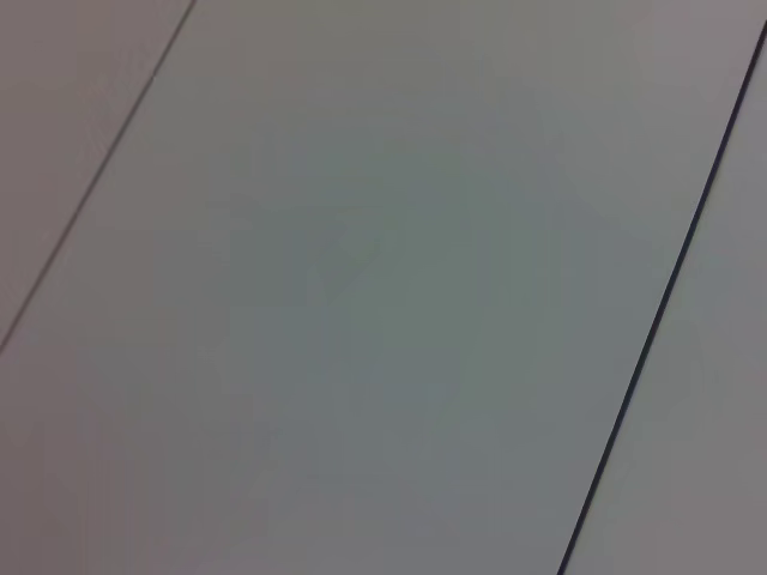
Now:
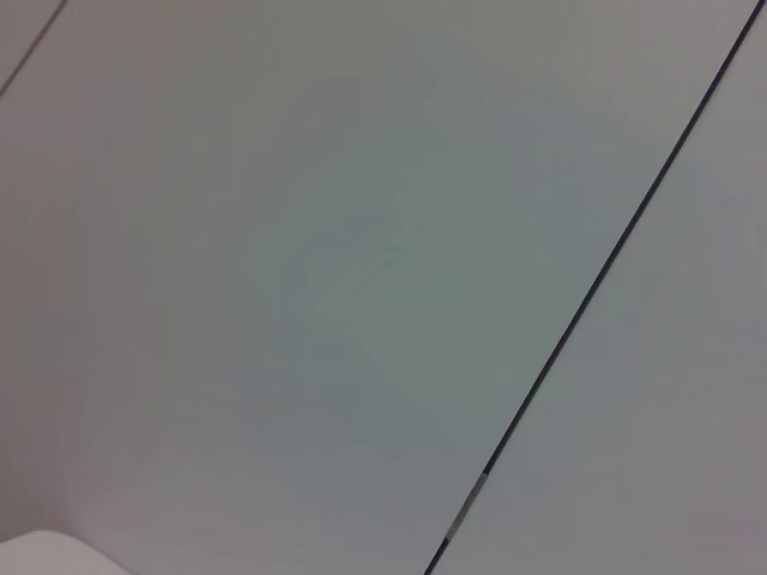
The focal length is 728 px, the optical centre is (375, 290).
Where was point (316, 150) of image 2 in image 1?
[339, 283]
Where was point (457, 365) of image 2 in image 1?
[507, 480]
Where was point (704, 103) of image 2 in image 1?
[708, 188]
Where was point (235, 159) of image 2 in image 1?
[263, 303]
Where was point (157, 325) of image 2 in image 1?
[206, 476]
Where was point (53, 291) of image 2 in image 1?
[103, 456]
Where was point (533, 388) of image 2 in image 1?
[589, 494]
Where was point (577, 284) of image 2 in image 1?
[614, 382]
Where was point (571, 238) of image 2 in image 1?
[600, 337]
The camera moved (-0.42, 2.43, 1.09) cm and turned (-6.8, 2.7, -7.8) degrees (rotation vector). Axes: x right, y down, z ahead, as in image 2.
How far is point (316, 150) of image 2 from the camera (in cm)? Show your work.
In image 1: (339, 283)
Lens distortion: small
Corrected for the turn = (339, 283) rotated by (6.8, -2.7, 7.8) degrees = (311, 189)
Parallax in y = 189 - 150 = 39 px
Pixels from centre = 189 - 290 = -101 px
Depth = (focal length * move down - pixels from centre * move ahead) / parallax = (728 * 2.43 - (-101) * 1.09) / 39 = (1769.04 - (-110.09)) / 39 = 1879.13 / 39 = 48.2 cm
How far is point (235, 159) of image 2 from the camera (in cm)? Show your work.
In image 1: (263, 303)
Lens distortion: small
Corrected for the turn = (263, 303) rotated by (6.8, -2.7, 7.8) degrees = (232, 198)
Parallax in y = 198 - 159 = 39 px
Pixels from centre = 198 - 290 = -92 px
Depth = (focal length * move down - pixels from centre * move ahead) / parallax = (728 * 2.43 - (-92) * 1.09) / 39 = (1769.04 - (-100.28)) / 39 = 1869.32 / 39 = 47.9 cm
